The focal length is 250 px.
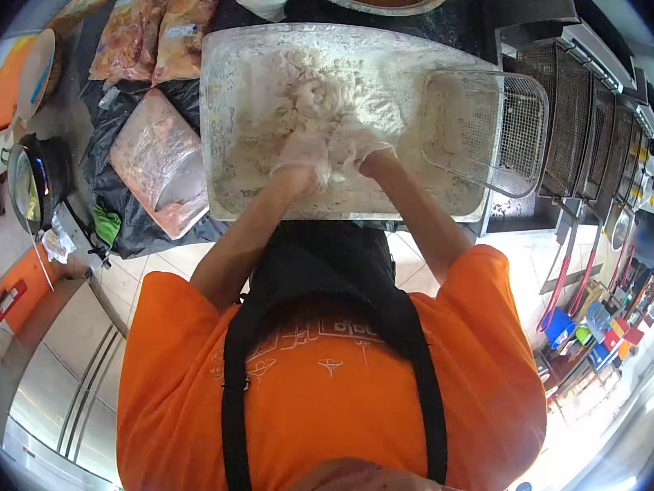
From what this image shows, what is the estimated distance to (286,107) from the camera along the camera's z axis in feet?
1.412

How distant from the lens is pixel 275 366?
0.622 feet

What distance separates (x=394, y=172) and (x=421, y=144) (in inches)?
8.03

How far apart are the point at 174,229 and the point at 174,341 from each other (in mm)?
417

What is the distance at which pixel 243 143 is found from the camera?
46.8 centimetres

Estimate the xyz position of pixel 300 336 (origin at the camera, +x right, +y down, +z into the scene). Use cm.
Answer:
(-2.5, 8.5, 22.3)

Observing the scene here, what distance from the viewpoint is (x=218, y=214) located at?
1.323 feet

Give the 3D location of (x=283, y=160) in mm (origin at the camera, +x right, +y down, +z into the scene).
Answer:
(-68, -132, 370)

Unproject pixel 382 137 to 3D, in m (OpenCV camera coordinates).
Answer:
(0.117, -0.228, 0.486)

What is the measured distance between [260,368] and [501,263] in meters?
0.313

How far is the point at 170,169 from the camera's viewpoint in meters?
0.467

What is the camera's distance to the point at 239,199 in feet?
1.421

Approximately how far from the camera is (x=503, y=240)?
1.813m

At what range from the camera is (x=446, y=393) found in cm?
16.6

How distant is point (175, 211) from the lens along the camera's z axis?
1.734 feet
